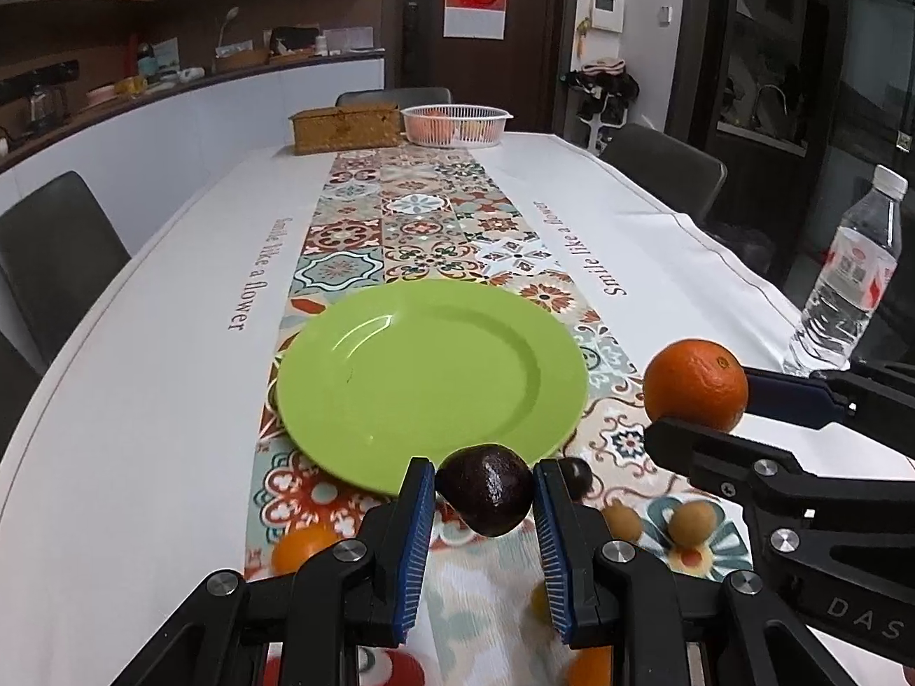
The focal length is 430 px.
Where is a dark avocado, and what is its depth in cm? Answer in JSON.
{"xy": [486, 490], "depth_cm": 11.5}
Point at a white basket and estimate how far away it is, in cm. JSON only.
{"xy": [457, 124], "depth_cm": 88.4}
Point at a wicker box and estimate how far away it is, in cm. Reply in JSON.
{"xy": [345, 128], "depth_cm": 86.1}
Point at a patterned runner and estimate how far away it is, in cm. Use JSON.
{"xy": [418, 222], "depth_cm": 54.5}
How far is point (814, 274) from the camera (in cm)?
114.9
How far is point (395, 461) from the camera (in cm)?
24.5
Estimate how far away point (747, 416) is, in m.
0.306
